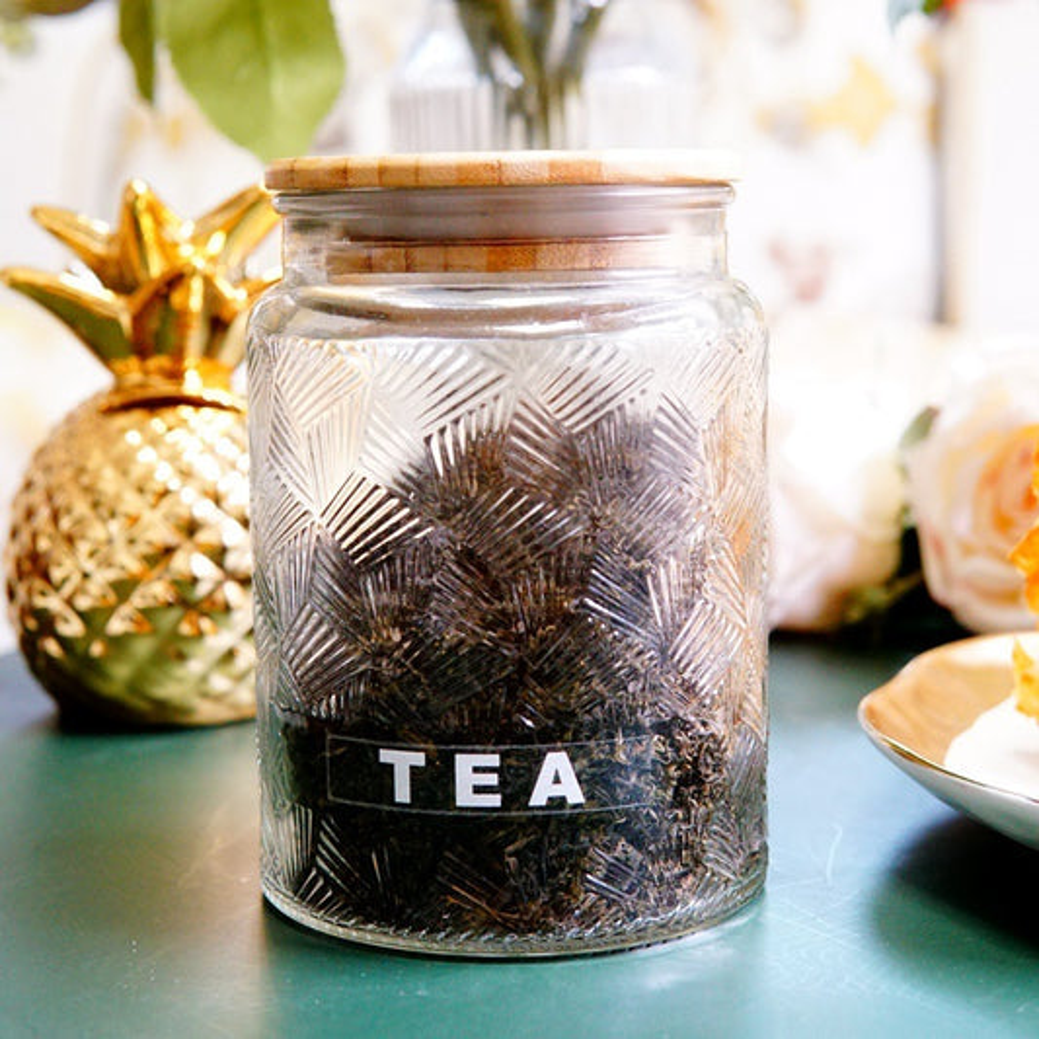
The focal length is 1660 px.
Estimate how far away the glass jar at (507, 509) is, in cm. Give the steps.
Edge pixels: (507, 156), (507, 959)
Actual span ≈ 22.1 cm
Span in pixels = 959 - 156 = 803 px
Depth = focal length · actual span / span in pixels = 1660 · 22.1 / 803 = 45.7 cm
